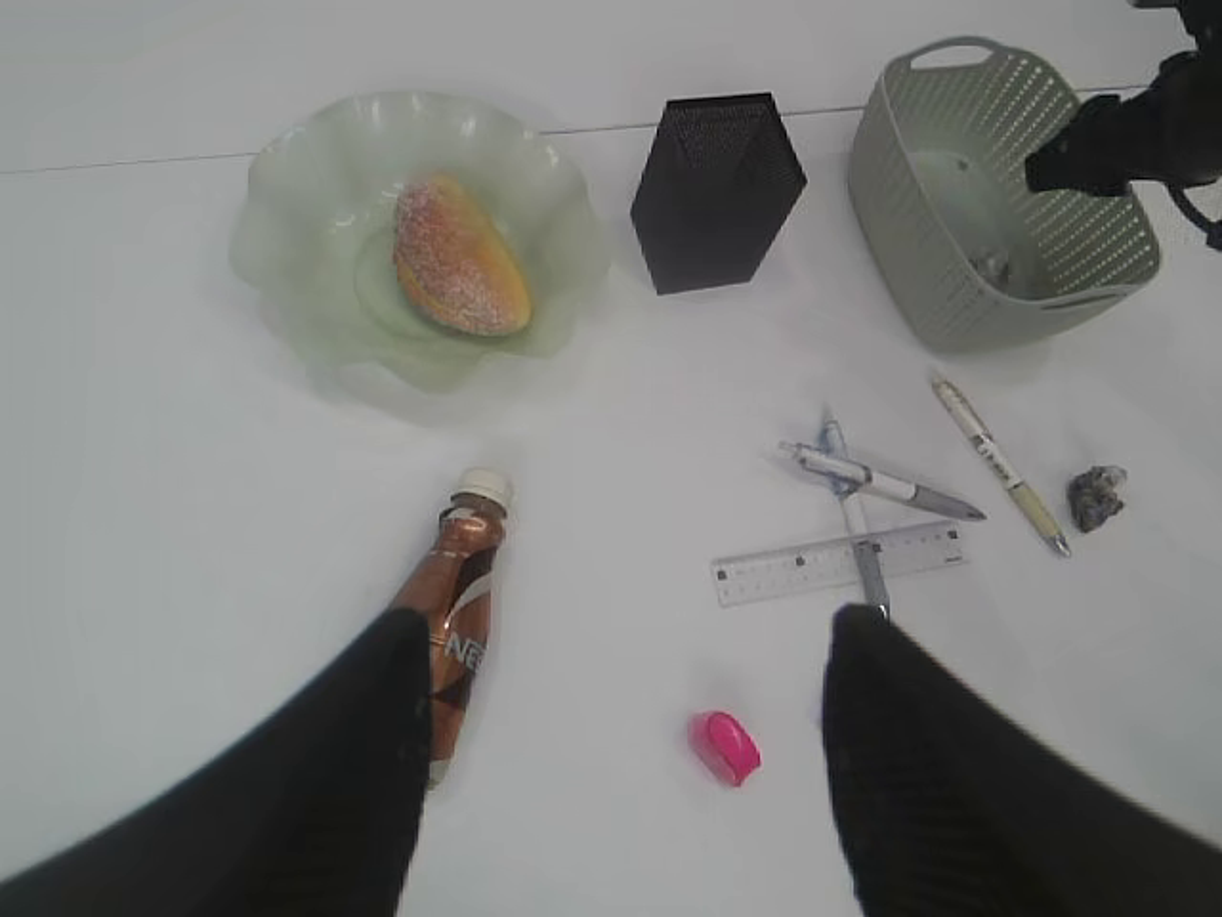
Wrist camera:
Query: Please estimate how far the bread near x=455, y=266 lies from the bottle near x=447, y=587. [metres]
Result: The distance is about 0.190 metres.
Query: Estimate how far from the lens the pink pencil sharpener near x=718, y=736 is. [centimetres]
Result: Roughly 49.4 centimetres from the viewpoint.
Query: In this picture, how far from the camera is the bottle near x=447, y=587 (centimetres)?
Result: Looks like 48.1 centimetres.
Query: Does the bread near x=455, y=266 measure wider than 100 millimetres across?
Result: No
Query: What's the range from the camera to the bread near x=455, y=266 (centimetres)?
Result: 55.2 centimetres or so.
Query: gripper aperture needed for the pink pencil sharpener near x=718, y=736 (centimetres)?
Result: roughly 4.1 centimetres
